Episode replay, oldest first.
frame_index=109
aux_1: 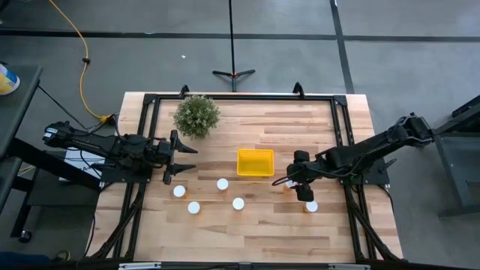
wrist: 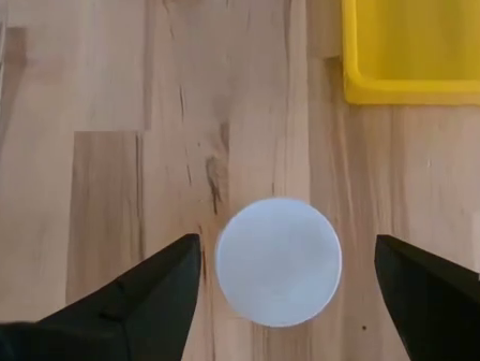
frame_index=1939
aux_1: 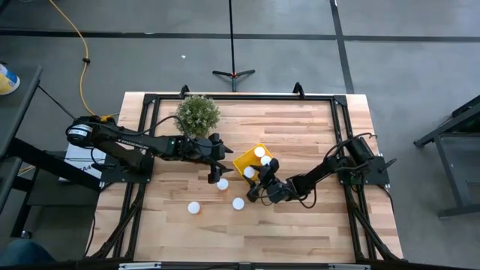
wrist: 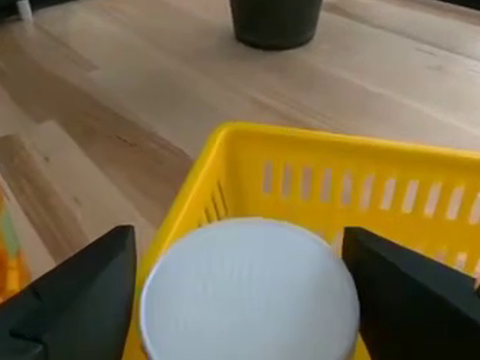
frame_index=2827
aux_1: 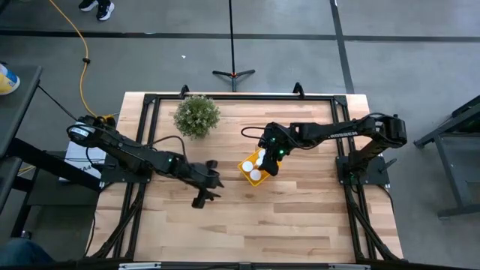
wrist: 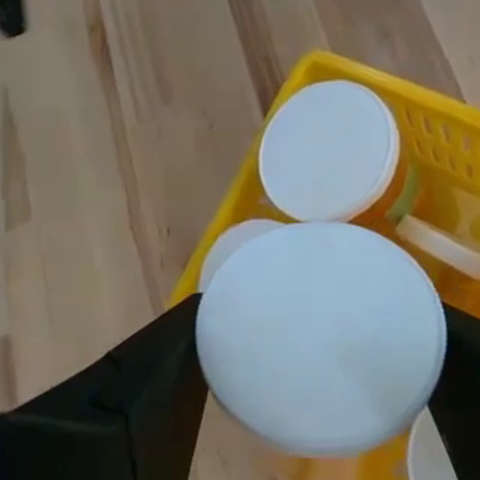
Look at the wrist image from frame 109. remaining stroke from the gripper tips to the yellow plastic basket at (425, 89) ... 5 cm.
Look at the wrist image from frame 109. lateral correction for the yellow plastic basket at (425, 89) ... Right.
